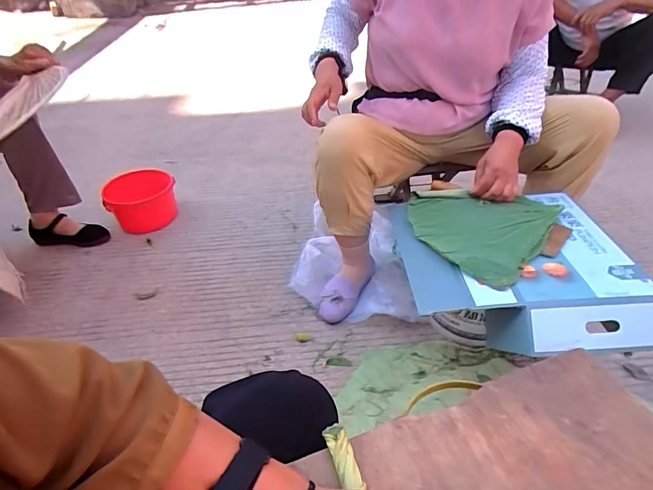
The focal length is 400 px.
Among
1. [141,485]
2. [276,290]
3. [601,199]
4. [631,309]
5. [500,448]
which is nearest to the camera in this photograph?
[141,485]

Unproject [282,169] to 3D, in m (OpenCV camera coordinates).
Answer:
(-0.180, -0.309, 1.634)

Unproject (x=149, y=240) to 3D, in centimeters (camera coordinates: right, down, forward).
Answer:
(-56.4, -1.3, 127.5)

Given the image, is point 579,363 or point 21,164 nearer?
point 579,363

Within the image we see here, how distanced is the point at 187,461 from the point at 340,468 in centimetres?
15.5

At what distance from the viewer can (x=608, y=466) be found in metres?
0.400

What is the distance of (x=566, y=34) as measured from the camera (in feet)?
5.696

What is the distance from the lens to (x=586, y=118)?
871 mm

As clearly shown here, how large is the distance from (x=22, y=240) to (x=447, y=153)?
1.387 metres

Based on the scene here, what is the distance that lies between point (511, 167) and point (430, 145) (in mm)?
233

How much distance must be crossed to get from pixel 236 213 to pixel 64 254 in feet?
1.815

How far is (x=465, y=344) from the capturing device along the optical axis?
948 millimetres

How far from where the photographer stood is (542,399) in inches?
17.95

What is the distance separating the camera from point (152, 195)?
1.251m

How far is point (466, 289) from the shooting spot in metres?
0.723

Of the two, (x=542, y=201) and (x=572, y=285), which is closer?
(x=572, y=285)

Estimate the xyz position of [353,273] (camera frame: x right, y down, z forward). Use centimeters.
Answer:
(7.2, 7.5, 107.4)

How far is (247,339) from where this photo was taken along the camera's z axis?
3.247 feet

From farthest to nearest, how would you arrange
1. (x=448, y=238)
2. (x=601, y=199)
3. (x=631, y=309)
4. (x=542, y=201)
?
(x=601, y=199) → (x=542, y=201) → (x=448, y=238) → (x=631, y=309)

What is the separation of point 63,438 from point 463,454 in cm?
35.7

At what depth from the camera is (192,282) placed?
114.9 cm

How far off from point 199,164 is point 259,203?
415 millimetres

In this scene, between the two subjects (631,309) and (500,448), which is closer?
(500,448)
